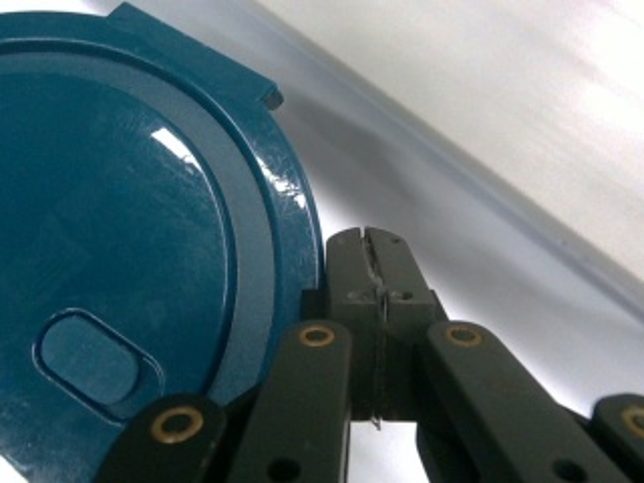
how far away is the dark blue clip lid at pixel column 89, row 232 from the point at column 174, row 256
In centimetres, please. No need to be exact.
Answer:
2 centimeters.
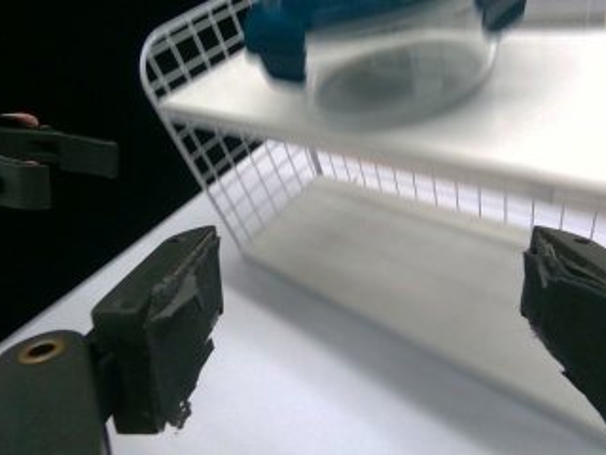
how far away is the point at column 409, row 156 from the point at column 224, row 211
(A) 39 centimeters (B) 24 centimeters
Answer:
(A) 39 centimeters
